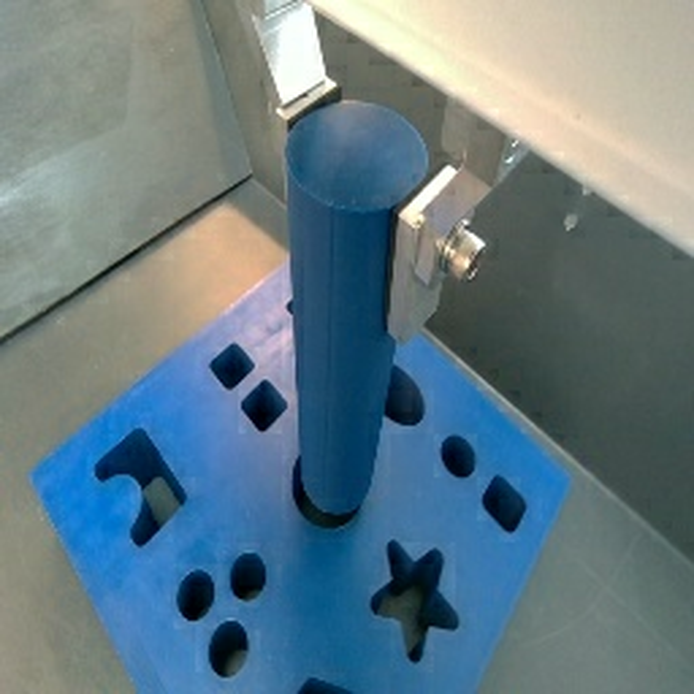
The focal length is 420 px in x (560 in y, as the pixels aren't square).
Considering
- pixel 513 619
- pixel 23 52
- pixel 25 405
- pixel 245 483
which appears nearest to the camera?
pixel 245 483

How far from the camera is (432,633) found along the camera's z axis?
0.702 feet

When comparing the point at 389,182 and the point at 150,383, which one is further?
the point at 150,383

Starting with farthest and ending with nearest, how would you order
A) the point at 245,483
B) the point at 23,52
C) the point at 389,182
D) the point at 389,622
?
1. the point at 23,52
2. the point at 245,483
3. the point at 389,622
4. the point at 389,182

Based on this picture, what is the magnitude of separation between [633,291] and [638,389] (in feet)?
0.172

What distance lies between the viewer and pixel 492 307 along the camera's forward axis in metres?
0.338

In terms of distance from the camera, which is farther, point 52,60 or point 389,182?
point 52,60

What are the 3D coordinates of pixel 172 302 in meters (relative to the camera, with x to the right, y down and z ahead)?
(-0.146, -0.029, 0.368)

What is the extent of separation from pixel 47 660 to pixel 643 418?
391 millimetres

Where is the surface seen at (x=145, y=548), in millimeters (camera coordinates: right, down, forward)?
(-102, 80, 222)

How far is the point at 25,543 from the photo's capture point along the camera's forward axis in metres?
0.264

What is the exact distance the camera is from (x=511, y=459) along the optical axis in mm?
266

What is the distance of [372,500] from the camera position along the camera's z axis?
24.6 centimetres

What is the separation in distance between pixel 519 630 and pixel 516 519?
56 millimetres

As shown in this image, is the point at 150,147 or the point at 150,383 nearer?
the point at 150,383

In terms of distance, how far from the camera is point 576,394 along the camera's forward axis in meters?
0.315

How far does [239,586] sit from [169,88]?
0.360 metres

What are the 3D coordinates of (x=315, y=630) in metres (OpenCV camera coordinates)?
(-0.012, 0.106, 0.210)

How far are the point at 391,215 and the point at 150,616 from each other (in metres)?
0.190

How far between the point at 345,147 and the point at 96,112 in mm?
354

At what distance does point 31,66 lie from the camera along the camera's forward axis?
13.77 inches

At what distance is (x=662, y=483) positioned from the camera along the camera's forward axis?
29.4 cm

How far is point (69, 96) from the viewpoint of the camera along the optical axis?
14.32 inches
